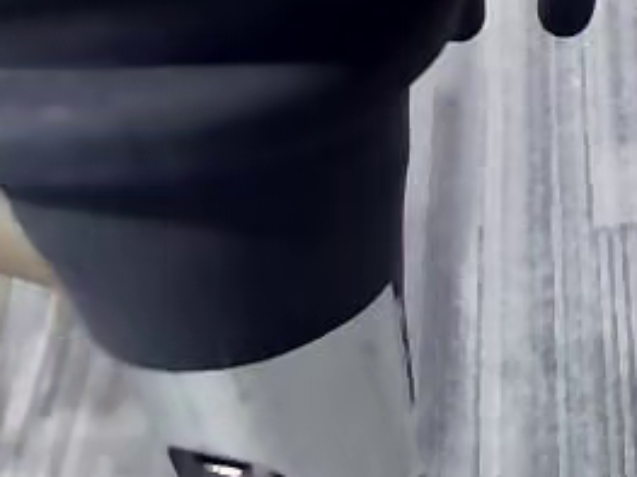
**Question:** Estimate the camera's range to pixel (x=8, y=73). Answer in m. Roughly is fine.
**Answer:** 0.05

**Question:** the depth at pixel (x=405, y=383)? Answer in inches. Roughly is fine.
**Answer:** 3

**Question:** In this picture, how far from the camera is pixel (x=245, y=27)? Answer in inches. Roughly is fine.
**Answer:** 2

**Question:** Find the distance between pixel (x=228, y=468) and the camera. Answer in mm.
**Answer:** 62

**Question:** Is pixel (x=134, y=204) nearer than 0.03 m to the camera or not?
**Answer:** Nope.

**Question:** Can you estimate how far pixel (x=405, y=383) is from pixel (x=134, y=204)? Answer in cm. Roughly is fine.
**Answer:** 3

